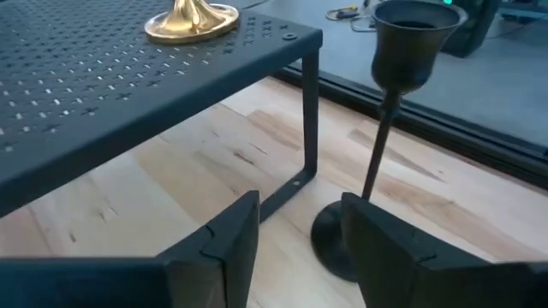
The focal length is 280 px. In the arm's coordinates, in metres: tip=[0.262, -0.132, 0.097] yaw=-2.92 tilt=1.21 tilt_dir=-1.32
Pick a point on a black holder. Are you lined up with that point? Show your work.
Black holder: at (404, 17)
Where the gripper would land, going straight down: below the image
Gap right in the image ≈ 0.043 m
Gap up in the image ≈ 0.046 m
Image right, in the arm's axes = (cos(yaw), sin(yaw)) = (cos(-2.92), sin(-2.92)) = (-0.976, -0.220)
Image up, in the arm's axes = (-sin(yaw), cos(yaw)) = (0.220, -0.976)
Move = gap right * image right + gap up * image up = 0.043 * (-0.976, -0.220) + 0.046 * (0.220, -0.976) = (-0.032, -0.054) m
Goal = tip + move = (0.262, -0.132) + (-0.032, -0.054) = (0.230, -0.186) m
Distance to move = sqrt((-0.032)^2 + (-0.054)^2) = 0.063 m
Lined up (within 0.02 m)? 0.063 >= 0.02, so no
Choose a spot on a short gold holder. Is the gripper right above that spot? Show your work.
Short gold holder: at (197, 21)
Where the gripper would land, going straight down: below the image
Gap right in the image ≈ -0.056 m
Gap up in the image ≈ 0.112 m
Image right, in the arm's axes = (cos(yaw), sin(yaw)) = (cos(-2.92), sin(-2.92)) = (-0.976, -0.220)
Image up, in the arm's axes = (-sin(yaw), cos(yaw)) = (0.220, -0.976)
Move = gap right * image right + gap up * image up = -0.056 * (-0.976, -0.220) + 0.112 * (0.220, -0.976) = (0.079, -0.097) m
Goal = tip + move = (0.262, -0.132) + (0.079, -0.097) = (0.341, -0.229) m
Distance to move = sqrt(0.079^2 + (-0.097)^2) = 0.125 m
Lined up (within 0.02 m)? 0.125 >= 0.02, so no
